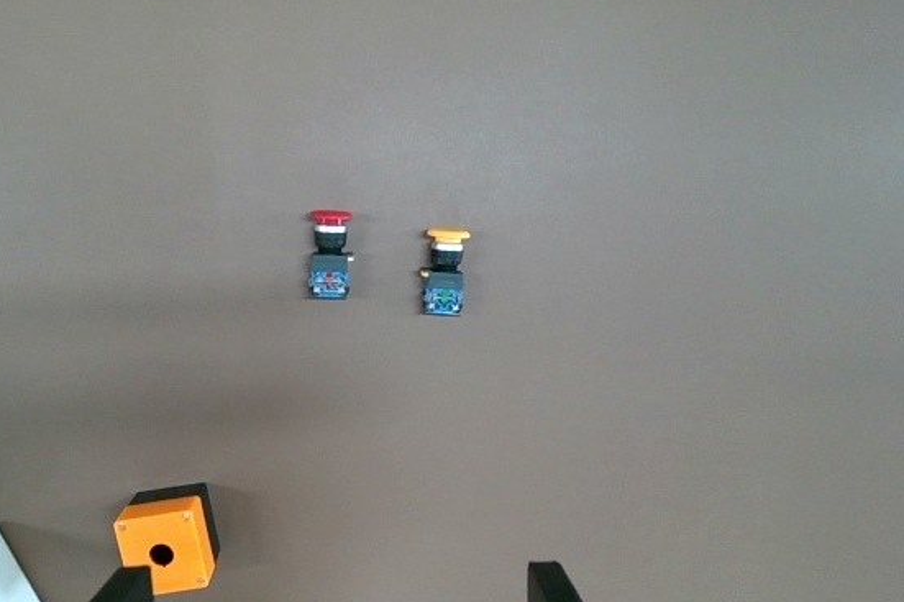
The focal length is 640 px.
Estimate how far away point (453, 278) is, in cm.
57.2
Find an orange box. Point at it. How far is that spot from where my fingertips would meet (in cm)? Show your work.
Where the fingertips would meet: pixel (341, 574), depth ≈ 16.4 cm
Orange box: pixel (166, 529), depth ≈ 56.7 cm
Ahead = object depth - fingertip depth = 56.7 - 16.4 = 40.3 cm
Right of the fingertips ≈ -18.3 cm
Down from the fingertips ≈ 10.6 cm
Straight-line distance = sqrt(ahead^2 + right^2 + down^2) = sqrt(40.3^2 + (-18.3)^2 + 10.6^2) = 45.5 cm
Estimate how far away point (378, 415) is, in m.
0.621
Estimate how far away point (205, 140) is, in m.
0.561
